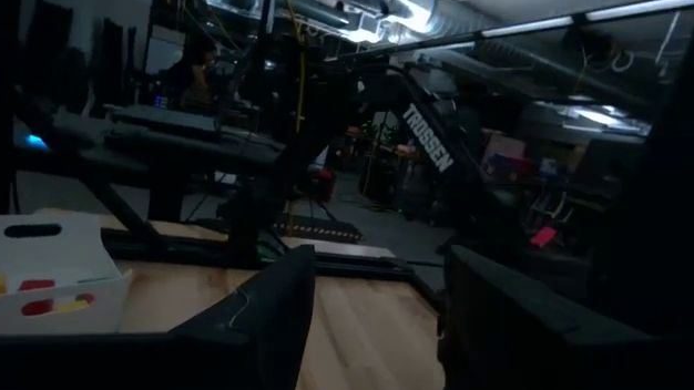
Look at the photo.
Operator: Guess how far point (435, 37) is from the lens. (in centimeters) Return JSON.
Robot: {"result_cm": 471.4}
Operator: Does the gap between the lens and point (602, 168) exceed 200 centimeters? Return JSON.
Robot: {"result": true}
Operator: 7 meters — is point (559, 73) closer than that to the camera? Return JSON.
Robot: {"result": true}
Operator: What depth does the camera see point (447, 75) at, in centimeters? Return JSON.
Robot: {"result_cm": 562.0}
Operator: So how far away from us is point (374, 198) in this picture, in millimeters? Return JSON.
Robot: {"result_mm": 5348}
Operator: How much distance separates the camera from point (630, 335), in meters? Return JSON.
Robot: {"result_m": 0.057}
